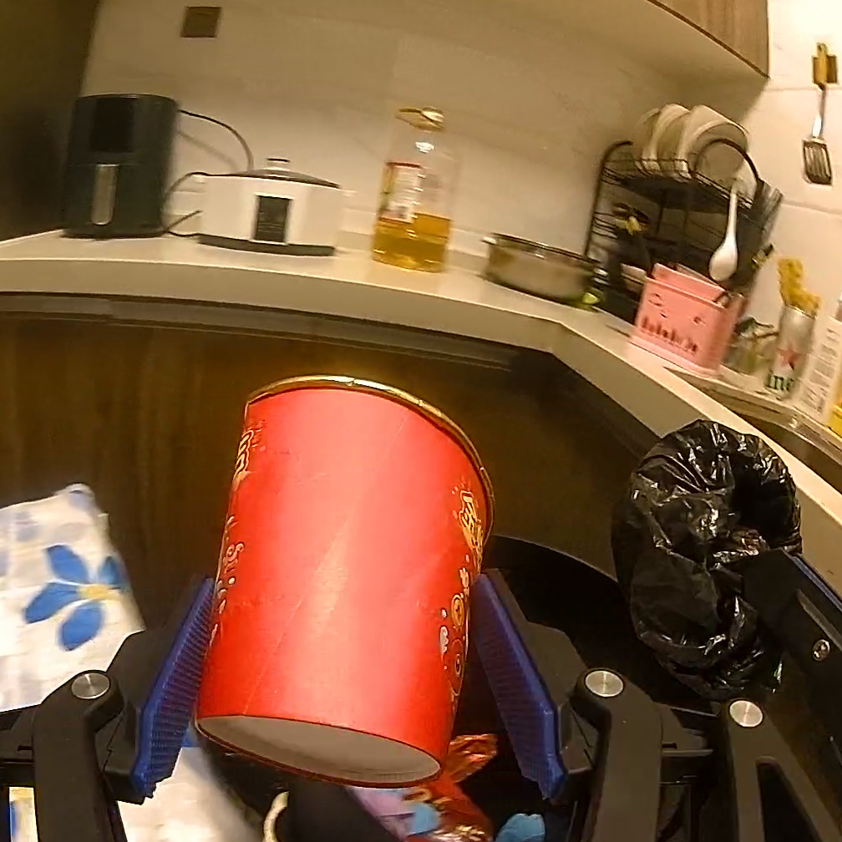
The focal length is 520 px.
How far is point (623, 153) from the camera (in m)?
1.02
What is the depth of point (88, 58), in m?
0.85
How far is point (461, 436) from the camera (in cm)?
13.2
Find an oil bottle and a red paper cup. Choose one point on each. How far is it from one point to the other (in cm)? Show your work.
Oil bottle: pixel (412, 234), depth ≈ 94.4 cm
Red paper cup: pixel (360, 502), depth ≈ 10.8 cm
Gap in the image plane ≈ 46.9 cm
Depth gap = 94.4 - 10.8 = 83.6 cm
Distance = √(gap in the image plane² + depth gap²) = √(46.9² + 83.6²) = 95.9 cm
